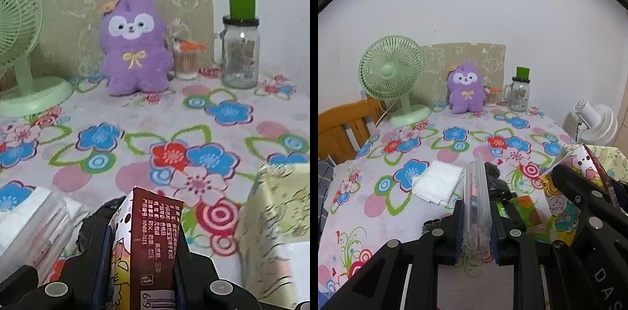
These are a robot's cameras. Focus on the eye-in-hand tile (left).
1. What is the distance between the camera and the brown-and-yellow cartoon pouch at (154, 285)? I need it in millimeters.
Approx. 83 millimeters
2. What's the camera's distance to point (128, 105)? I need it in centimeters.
Approx. 53.8 centimeters
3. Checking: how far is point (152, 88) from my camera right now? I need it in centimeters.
Approx. 56.5 centimeters
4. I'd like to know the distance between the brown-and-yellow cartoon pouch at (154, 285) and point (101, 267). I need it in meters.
Approx. 0.018 meters
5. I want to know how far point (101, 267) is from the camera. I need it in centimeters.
Approx. 8.9 centimeters
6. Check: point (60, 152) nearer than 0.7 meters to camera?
Yes
